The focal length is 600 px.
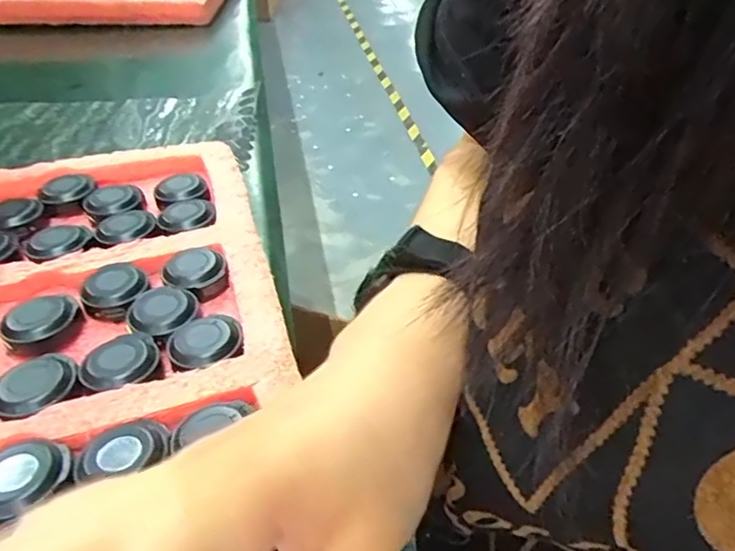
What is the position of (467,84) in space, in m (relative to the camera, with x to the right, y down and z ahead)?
(0.045, -0.085, 0.266)

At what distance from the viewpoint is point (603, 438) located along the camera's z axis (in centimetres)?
14.0

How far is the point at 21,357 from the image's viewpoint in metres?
0.256

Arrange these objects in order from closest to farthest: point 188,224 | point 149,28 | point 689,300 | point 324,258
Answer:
point 689,300 → point 188,224 → point 149,28 → point 324,258

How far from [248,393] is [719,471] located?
15.9cm

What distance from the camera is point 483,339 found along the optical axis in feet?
0.603

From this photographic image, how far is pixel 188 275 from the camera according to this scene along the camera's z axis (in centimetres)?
28.1

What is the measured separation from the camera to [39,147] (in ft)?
1.509

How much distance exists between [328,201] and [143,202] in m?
1.482

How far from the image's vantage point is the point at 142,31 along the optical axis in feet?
2.239

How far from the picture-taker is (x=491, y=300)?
17.7cm

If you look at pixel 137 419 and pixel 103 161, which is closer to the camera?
pixel 137 419

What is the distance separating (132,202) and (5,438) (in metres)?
0.156

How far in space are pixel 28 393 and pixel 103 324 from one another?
51 millimetres

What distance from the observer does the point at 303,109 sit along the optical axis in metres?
2.384

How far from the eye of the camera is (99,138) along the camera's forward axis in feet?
1.496

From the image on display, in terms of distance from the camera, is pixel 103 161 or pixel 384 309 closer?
pixel 384 309

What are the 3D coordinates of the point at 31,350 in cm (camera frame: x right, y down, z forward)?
(-13.8, 3.1, 25.4)

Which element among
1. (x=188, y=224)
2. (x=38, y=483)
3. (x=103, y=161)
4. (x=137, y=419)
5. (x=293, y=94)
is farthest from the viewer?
(x=293, y=94)

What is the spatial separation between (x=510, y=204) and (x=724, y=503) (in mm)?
90

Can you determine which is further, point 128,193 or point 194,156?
point 194,156

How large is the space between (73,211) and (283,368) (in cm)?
18.6

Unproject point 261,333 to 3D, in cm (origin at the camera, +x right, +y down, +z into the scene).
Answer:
(-4.3, 2.4, 24.7)
